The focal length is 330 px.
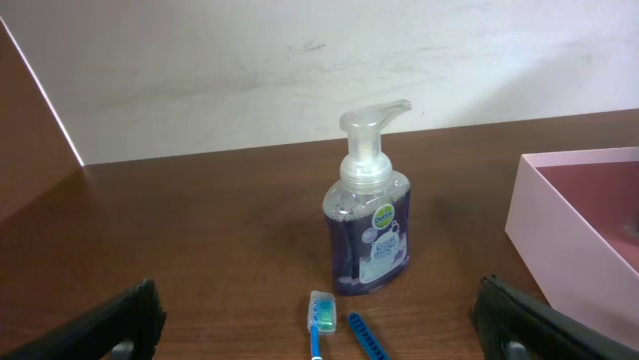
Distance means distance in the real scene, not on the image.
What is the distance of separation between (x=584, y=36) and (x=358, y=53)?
366mm

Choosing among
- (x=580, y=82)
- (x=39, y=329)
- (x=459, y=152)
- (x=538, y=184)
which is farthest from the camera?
(x=580, y=82)

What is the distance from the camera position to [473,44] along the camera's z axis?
53.5 centimetres

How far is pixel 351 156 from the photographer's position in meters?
0.253

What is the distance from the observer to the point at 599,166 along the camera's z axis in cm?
29.8

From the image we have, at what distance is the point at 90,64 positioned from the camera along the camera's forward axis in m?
0.578

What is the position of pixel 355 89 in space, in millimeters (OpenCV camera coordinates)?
(65, -164, 583)

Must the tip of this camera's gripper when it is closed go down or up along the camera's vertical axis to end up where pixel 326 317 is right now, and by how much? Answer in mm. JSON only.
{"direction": "down", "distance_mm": 82}

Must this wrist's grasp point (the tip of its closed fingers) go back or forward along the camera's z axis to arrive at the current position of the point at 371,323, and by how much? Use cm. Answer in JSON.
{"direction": "forward", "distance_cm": 18.0}

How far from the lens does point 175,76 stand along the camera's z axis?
0.583 m

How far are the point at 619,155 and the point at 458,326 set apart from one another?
0.707 feet

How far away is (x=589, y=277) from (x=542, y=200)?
0.238 ft

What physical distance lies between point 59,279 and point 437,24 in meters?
0.635

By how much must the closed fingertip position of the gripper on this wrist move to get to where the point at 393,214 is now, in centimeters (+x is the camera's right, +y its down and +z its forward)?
(6.2, -0.6, 17.4)

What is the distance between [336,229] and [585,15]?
559mm

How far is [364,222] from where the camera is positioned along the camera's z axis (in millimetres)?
257

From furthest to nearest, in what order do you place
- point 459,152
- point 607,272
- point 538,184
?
point 459,152 → point 538,184 → point 607,272

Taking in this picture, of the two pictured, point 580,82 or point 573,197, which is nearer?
point 573,197

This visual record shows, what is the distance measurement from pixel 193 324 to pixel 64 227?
321mm

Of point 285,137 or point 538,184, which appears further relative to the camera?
point 285,137

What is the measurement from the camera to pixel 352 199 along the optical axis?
0.256 meters

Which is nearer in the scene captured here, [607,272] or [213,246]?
[607,272]

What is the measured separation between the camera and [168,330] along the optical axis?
11.61 inches

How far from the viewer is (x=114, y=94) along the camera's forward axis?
1.983 ft

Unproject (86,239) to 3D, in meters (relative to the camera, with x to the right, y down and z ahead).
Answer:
(-0.319, 0.080, 0.438)

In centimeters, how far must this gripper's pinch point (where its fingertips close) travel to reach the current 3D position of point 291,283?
24.3

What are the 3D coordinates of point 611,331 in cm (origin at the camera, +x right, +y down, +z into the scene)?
(17.8, 9.2, 19.6)
